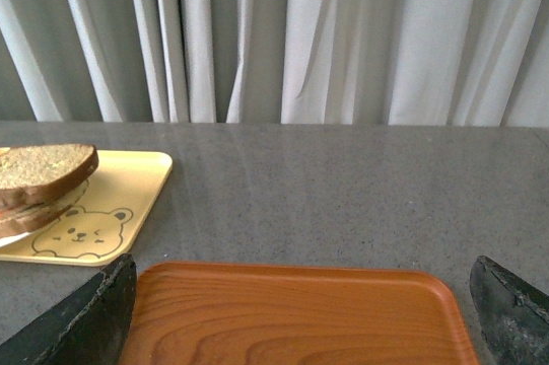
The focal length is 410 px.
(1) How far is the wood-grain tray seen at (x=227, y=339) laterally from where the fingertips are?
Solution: Left 4.5 cm.
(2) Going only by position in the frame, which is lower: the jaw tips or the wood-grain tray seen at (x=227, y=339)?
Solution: The wood-grain tray seen at (x=227, y=339).
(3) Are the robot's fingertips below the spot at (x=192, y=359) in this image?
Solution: No.
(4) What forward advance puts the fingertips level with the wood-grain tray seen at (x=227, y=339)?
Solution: 15.6 cm.
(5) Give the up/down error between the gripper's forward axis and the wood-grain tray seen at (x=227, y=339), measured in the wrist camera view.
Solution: Down 22.8 cm.
